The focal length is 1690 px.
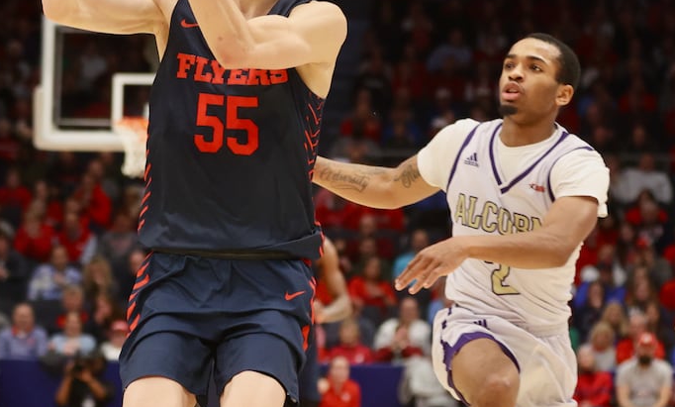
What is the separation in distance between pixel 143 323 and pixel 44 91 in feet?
33.1

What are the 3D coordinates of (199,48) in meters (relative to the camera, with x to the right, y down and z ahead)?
(-0.40, -0.45, 4.87)

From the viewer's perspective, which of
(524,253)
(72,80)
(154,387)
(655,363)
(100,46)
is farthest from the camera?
(100,46)

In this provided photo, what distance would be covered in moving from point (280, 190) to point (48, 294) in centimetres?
1341

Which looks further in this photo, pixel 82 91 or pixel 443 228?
pixel 443 228

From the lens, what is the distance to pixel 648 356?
1546cm

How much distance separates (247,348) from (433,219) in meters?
14.6

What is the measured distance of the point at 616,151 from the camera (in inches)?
824

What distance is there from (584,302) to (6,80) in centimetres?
952

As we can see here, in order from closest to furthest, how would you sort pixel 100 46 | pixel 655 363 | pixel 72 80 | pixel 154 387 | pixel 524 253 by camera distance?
pixel 154 387, pixel 524 253, pixel 655 363, pixel 72 80, pixel 100 46

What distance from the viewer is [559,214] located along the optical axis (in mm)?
5940

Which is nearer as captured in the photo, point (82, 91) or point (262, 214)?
point (262, 214)

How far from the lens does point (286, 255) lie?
4.83 metres

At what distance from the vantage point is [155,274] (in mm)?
4798

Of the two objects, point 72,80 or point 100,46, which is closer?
point 72,80

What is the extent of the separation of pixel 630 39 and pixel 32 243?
29.2 feet

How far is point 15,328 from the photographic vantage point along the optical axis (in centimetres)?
1644

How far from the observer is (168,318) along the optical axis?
15.5ft

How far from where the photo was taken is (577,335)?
54.4 feet

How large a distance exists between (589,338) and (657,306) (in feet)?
2.98

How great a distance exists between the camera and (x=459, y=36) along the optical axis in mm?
23269

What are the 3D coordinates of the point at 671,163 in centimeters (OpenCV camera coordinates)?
(388, -46, 1985)

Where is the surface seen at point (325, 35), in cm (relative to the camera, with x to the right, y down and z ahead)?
(-4, -47, 476)
